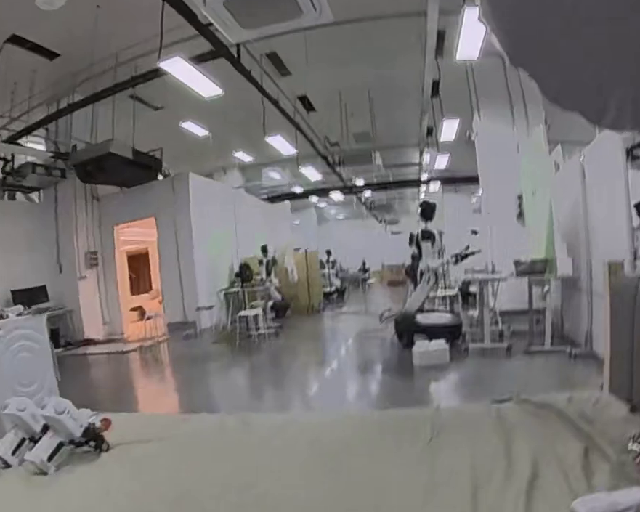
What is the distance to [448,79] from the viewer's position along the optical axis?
23.792ft

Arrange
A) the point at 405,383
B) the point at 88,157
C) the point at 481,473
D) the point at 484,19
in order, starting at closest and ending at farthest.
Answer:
the point at 481,473 → the point at 484,19 → the point at 405,383 → the point at 88,157

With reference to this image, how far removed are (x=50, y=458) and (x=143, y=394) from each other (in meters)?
2.975

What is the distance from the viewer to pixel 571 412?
0.848 meters

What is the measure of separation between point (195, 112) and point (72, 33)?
350.1cm

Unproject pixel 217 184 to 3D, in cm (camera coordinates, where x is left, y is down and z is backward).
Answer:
(211.6, -152.1, -845.7)

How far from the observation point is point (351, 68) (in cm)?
796.6

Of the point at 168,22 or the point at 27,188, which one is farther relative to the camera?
the point at 27,188

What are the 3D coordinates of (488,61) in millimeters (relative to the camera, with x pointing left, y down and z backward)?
(-2622, -3298, -6017)

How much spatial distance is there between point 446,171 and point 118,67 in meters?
6.586

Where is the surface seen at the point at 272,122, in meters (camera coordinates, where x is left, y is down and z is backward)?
(0.997, -2.820, -8.464)

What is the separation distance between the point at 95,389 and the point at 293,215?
5.351 m

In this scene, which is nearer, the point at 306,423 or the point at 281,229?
the point at 306,423

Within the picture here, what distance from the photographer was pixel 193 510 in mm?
642

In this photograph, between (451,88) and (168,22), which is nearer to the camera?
(168,22)

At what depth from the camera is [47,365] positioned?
2.556 metres

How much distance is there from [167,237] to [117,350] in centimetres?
243.9

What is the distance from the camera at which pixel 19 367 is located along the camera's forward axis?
2.324m

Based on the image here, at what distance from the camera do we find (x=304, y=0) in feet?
10.758

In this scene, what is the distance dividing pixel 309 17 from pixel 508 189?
3.861 meters

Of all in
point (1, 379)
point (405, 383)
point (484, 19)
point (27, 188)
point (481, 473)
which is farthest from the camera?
point (27, 188)

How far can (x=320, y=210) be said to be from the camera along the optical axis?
8325 millimetres

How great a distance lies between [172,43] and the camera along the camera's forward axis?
598.1 centimetres
